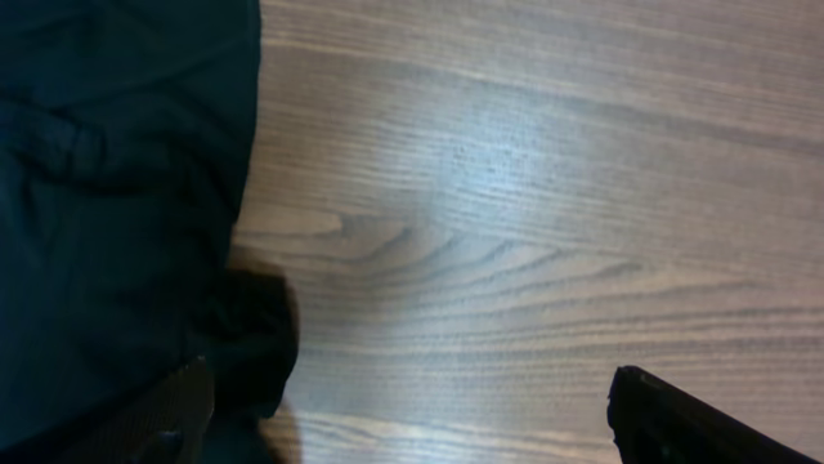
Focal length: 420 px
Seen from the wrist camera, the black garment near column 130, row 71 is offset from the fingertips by 14 centimeters left.
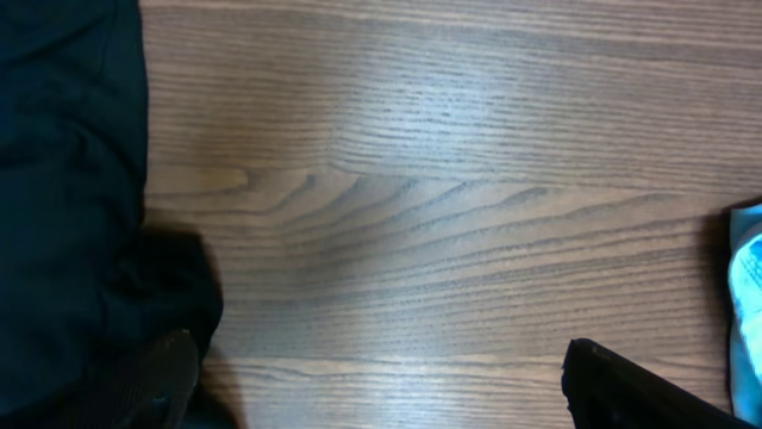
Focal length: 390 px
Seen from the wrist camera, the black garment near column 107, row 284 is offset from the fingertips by 14 centimeters left.
